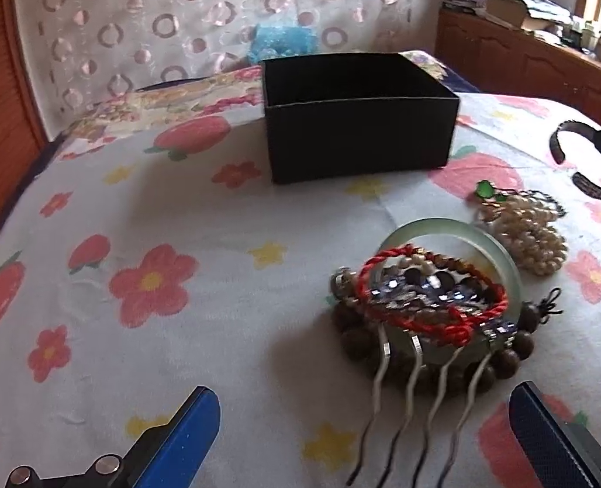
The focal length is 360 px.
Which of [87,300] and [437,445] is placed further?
[87,300]

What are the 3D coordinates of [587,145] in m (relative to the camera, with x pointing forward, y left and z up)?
(0.288, -0.301, 0.120)

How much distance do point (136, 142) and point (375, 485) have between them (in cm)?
34.8

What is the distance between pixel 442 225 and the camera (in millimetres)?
162

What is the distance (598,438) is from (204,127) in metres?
0.371

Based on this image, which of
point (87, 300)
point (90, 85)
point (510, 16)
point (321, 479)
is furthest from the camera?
point (90, 85)

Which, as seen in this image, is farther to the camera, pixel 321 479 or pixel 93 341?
pixel 93 341

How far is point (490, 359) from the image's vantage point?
0.124 meters

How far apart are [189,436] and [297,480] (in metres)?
0.050

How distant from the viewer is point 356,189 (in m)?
0.230

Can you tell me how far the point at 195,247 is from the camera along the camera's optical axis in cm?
20.3

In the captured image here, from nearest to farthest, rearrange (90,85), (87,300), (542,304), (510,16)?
1. (542,304)
2. (87,300)
3. (510,16)
4. (90,85)

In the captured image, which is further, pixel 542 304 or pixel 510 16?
pixel 510 16

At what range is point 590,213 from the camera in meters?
0.204

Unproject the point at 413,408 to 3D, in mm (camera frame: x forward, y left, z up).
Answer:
(124, -43, -64)

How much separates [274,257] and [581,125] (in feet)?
0.734

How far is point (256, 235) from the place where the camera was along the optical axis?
20.6 cm

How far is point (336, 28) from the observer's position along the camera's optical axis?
1.832 meters

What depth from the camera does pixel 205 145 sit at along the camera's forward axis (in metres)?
0.296

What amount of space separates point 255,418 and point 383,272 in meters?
0.080

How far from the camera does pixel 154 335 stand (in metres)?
0.162

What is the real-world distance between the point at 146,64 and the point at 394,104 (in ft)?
6.699

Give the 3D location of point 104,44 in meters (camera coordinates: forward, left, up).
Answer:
(1.579, 1.144, 1.132)
